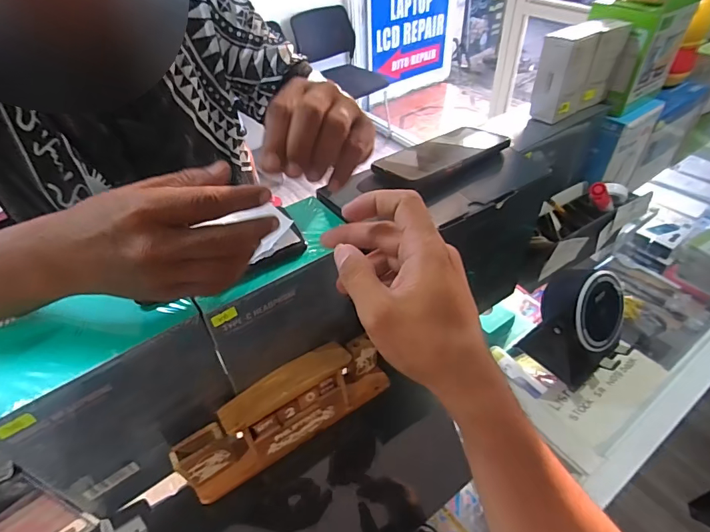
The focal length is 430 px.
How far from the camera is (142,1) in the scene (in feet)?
1.573

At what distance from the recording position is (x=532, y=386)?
715 millimetres

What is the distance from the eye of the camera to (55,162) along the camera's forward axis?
1.580 feet

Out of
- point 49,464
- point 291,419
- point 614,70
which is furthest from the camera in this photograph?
point 614,70

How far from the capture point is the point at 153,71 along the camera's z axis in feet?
1.672

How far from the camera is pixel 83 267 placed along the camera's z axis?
11.01 inches

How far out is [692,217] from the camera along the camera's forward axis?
45.07 inches

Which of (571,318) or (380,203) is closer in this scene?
(380,203)

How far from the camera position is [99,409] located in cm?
33.6

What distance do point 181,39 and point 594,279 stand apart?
1.819 ft

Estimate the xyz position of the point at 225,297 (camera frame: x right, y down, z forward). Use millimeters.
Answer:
(-109, 27, 362)

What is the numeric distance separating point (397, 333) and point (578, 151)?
1.916 feet

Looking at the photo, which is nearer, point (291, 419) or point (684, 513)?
point (291, 419)

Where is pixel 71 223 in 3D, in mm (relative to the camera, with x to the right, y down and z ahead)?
(-183, -27, 276)

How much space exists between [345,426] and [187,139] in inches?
20.42

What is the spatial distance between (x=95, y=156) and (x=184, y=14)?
0.207m

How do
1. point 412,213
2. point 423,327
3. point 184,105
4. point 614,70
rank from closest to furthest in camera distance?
point 423,327 → point 412,213 → point 184,105 → point 614,70

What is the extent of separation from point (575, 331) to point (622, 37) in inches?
16.07

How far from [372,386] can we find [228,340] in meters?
0.198

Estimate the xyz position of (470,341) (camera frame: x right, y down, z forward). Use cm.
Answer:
(7.0, 4.6, 26.0)

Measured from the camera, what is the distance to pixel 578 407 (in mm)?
507

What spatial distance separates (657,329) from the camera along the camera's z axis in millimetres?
845

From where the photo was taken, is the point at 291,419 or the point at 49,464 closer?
the point at 49,464
